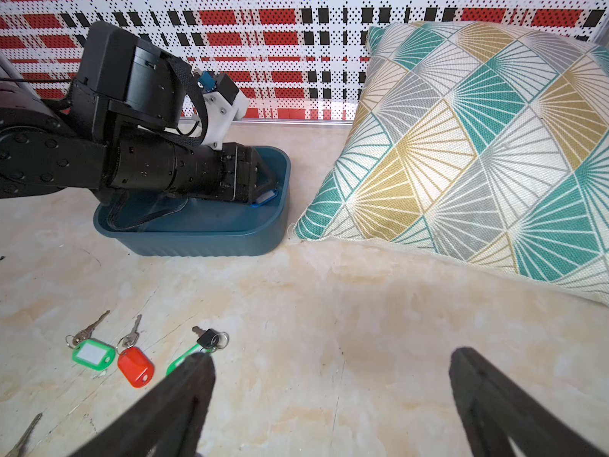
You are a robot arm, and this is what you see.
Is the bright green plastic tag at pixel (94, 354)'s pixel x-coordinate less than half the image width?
yes
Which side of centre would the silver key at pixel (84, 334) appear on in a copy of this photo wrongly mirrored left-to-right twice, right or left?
left
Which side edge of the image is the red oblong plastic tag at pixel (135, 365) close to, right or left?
left
